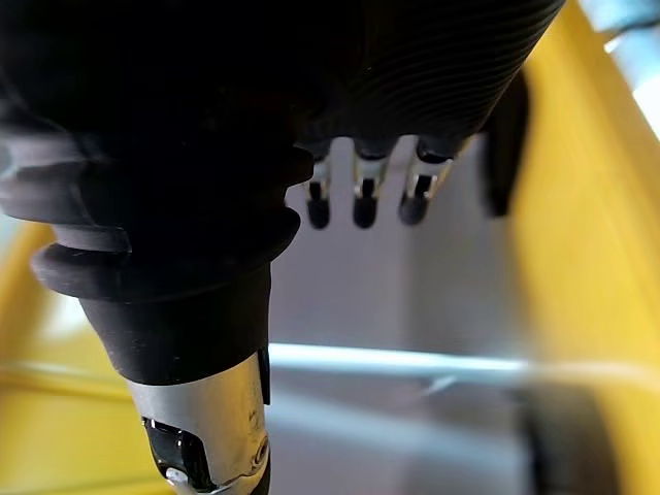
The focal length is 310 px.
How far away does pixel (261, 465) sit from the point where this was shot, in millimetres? 107 mm
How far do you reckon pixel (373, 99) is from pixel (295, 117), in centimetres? 2.9 cm
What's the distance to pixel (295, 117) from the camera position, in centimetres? 6.4 cm
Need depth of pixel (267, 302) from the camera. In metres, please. 0.089 m
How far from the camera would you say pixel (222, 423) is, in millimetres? 87 mm
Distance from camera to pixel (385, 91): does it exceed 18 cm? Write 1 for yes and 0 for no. 0
